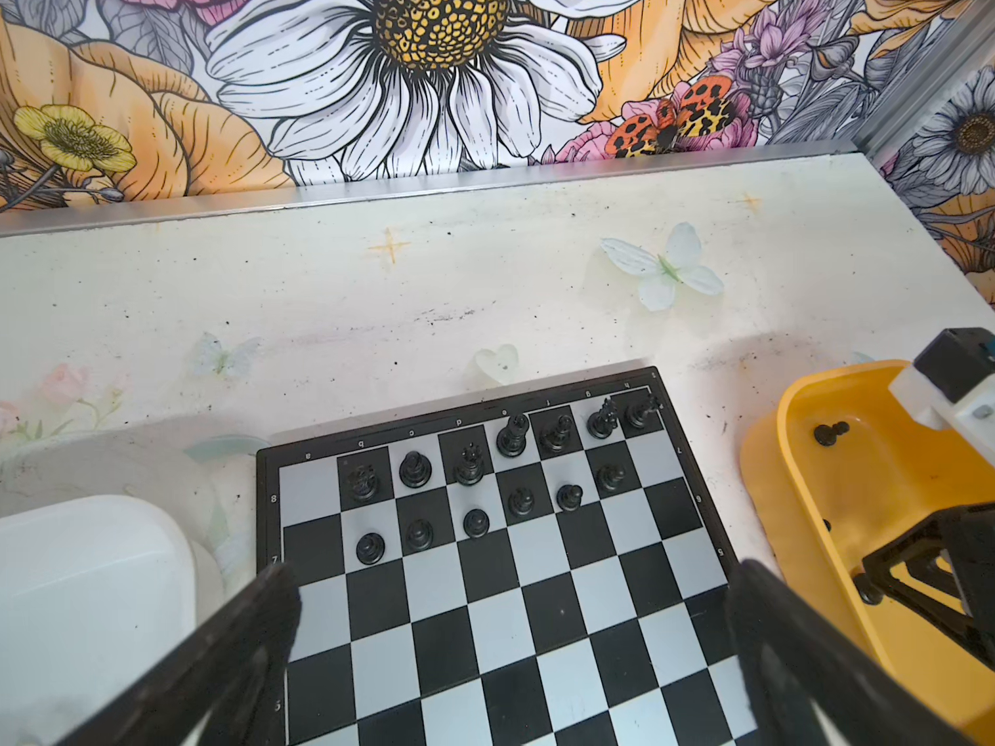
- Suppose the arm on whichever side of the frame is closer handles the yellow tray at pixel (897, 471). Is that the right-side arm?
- yes
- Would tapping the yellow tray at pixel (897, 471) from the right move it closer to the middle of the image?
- yes
